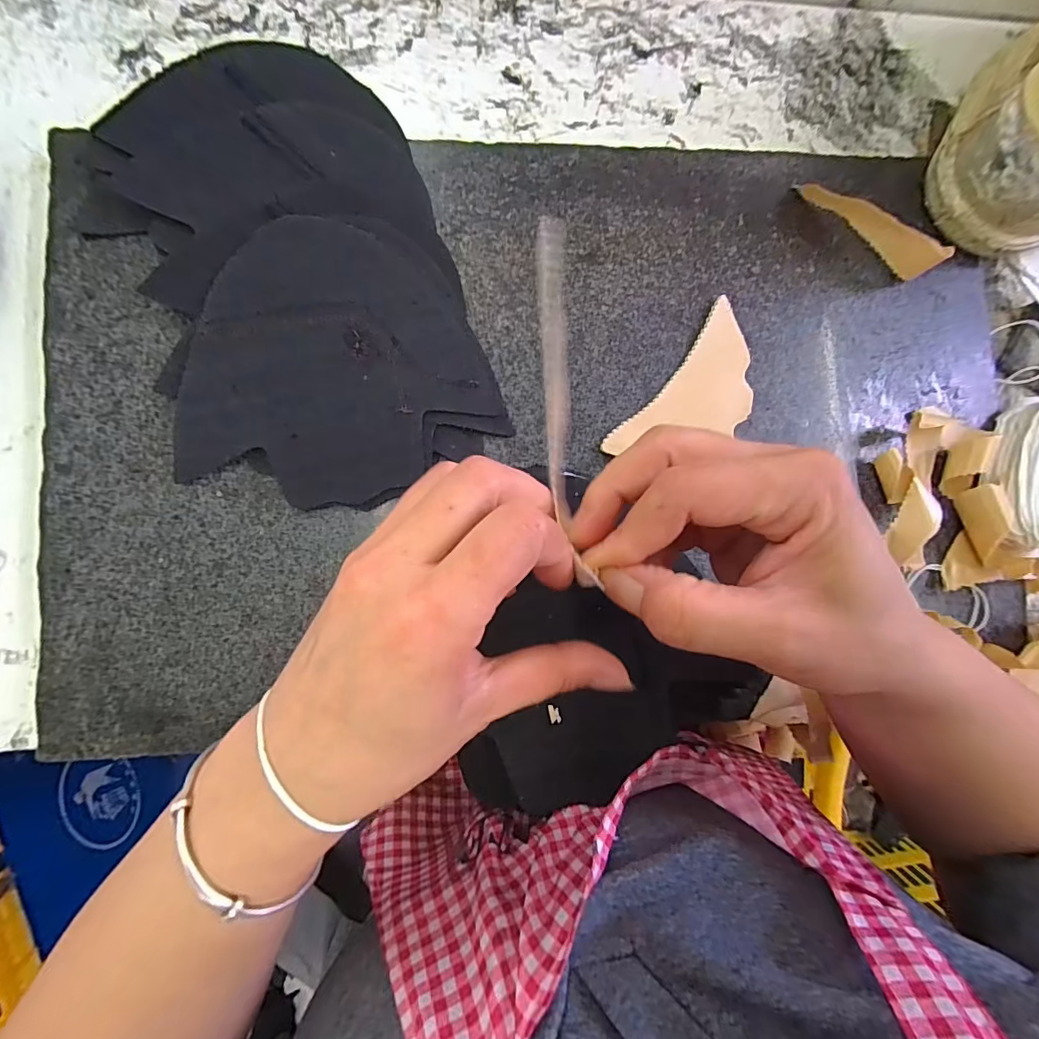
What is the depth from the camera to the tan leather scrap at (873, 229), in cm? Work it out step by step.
Opposite edges: (794, 188), (937, 266)
True size parallel to the image plane ~ 11.5 cm
Apparent size = sqrt((937 - 794)**2 + (266 - 188)**2) = 163 px
Focal length ~ 480 px
Distance from the camera = focal length * true size / apparent size = 480 * 11.5 / 163 = 33.9 cm
